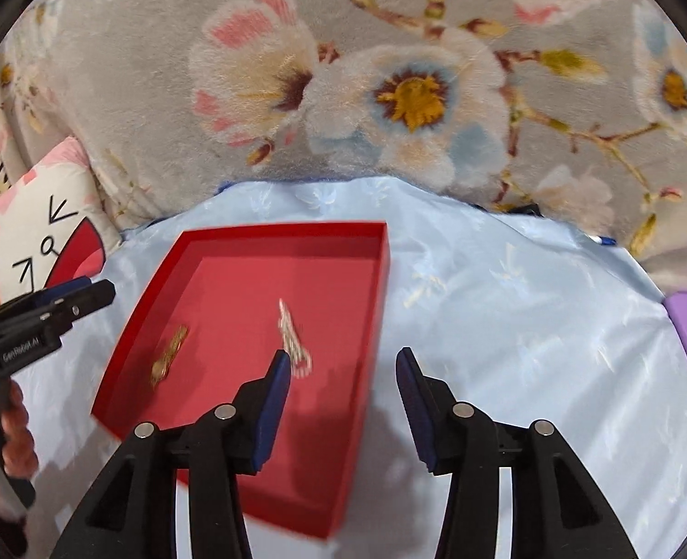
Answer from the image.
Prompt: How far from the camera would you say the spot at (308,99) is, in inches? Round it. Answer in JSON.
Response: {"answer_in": 10}

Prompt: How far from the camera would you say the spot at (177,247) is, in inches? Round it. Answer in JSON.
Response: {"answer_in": 11}

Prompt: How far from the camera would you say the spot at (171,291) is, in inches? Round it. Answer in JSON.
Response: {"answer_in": 11}

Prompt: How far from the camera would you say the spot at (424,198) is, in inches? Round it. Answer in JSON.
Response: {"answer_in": 11}

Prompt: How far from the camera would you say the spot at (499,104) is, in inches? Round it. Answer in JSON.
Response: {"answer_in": 8}

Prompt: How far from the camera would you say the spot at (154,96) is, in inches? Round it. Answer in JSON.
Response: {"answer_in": 10}

